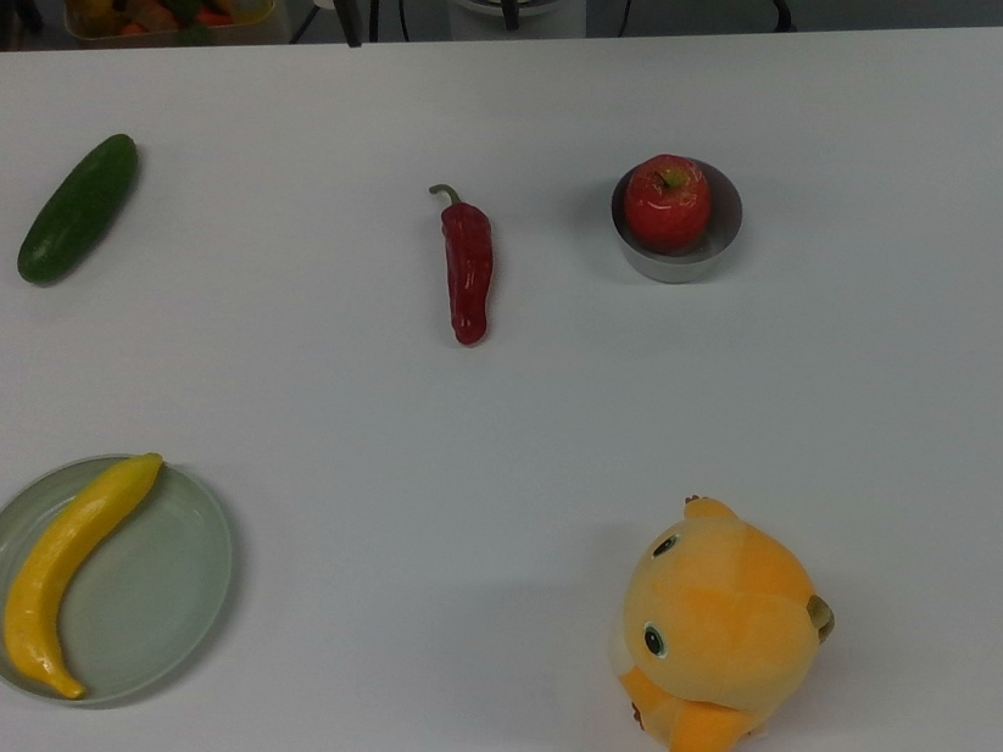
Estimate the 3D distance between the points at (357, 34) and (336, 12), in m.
0.019
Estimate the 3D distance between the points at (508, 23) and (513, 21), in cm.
0.4
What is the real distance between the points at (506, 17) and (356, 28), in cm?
8.9
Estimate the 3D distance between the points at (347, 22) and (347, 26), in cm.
0.2
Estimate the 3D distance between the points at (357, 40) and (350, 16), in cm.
1.5
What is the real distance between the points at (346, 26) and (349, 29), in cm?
0.3
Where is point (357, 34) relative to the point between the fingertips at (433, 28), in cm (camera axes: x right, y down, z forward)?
-4.4, 0.4, -0.1
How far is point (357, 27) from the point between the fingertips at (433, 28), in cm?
4.4
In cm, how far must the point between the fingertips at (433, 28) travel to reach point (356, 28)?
4.4
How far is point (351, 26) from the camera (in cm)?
62.4
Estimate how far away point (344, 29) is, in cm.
62.3
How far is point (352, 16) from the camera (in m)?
0.626
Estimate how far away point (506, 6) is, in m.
0.614
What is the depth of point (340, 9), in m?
0.612
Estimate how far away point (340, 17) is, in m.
0.616
